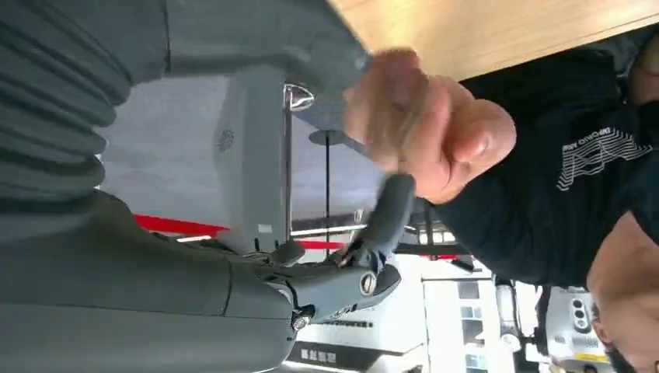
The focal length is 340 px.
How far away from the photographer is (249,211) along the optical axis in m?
1.15

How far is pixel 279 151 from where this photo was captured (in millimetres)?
1257

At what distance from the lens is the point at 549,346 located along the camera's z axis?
1.40 m

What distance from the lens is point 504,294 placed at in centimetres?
159.0

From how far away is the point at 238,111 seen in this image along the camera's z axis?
3.973ft

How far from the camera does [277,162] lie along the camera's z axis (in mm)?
1247

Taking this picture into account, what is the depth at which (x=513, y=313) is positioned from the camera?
5.103 feet

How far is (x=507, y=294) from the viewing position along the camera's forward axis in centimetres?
158.6
